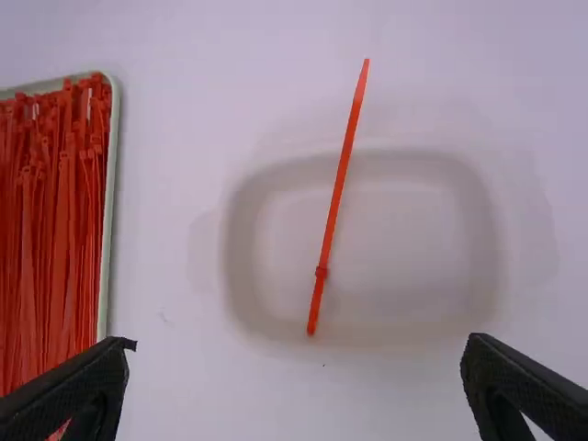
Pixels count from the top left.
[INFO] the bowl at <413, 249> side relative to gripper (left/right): right
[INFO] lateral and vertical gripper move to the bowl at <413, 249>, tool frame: 8.5 cm to the right, 5.8 cm down
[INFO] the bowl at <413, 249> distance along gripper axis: 15.9 cm
